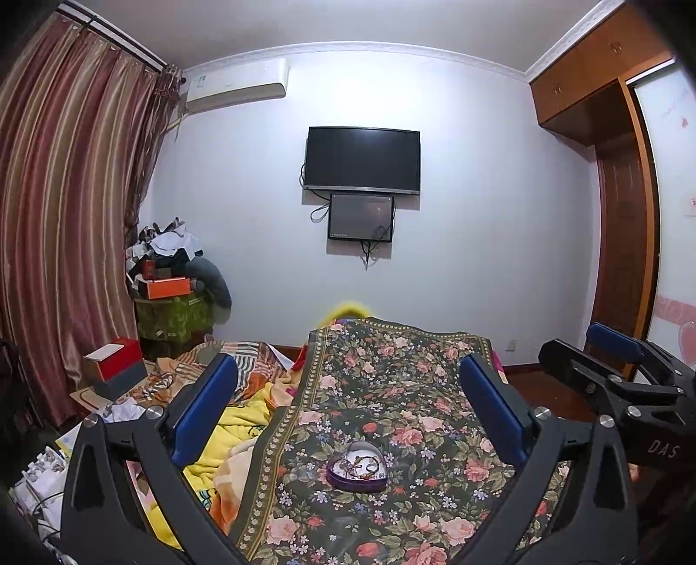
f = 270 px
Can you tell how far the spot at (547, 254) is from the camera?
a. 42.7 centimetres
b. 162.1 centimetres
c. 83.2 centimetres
b.
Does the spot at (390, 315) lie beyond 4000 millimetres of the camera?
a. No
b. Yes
a.
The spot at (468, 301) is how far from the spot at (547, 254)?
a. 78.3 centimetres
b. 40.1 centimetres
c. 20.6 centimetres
a.
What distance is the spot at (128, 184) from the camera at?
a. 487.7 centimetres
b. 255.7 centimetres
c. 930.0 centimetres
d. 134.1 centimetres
d.
